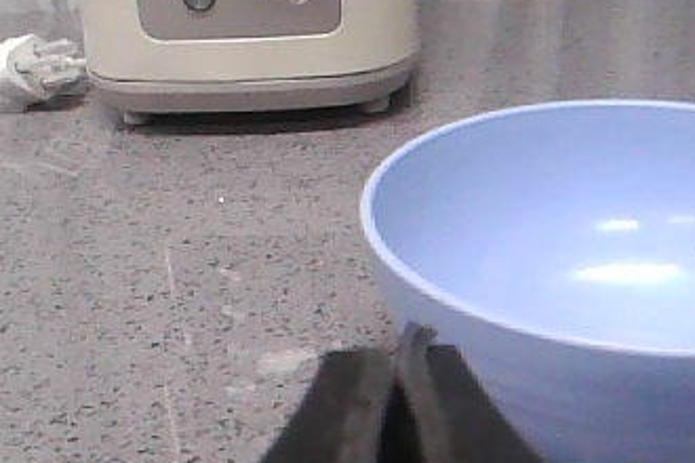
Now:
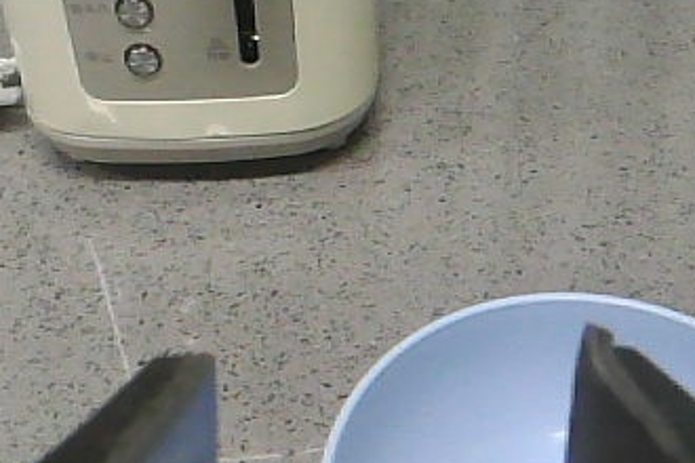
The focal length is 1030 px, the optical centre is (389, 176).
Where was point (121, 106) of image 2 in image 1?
[176, 45]
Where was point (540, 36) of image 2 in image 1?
[574, 47]
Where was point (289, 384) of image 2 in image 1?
[331, 251]
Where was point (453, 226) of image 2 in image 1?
hidden
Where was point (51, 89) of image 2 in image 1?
[111, 31]
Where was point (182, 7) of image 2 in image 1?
out of view
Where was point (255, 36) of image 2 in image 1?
out of view
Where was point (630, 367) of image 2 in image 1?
on the gripper
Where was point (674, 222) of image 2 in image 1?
out of view
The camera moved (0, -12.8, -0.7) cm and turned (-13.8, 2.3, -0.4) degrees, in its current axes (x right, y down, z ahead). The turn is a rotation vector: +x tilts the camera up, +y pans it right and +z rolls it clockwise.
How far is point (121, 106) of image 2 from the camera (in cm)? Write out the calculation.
Same point in image 1: (176, 45)
Lens distortion: small
With the camera's turn undone = (176, 45) rotated by (13.8, -2.3, 0.4) degrees = (119, -225)
Parallax in y = -225 - 106 = -331 px
Pixels from centre = -225 - 176 = -401 px
Depth = (focal length · move down - pixels from centre · move ahead) / parallax = (1030 · (-12.8) - (-401) · (-0.7)) / (-331) = (-13184 - 280.7) / (-331) = -13464.7 / (-331) = 40.7 cm
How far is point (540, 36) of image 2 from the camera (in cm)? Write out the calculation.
Same point in image 1: (574, 47)
Lens distortion: small
With the camera's turn undone = (574, 47) rotated by (13.8, -2.3, 0.4) degrees = (543, -215)
Parallax in y = -215 - 36 = -251 px
Pixels from centre = -215 - 176 = -391 px
Depth = (focal length · move down - pixels from centre · move ahead) / parallax = (1030 · (-12.8) - (-391) · (-0.7)) / (-251) = (-13184 - 273.7) / (-251) = -13457.7 / (-251) = 53.6 cm
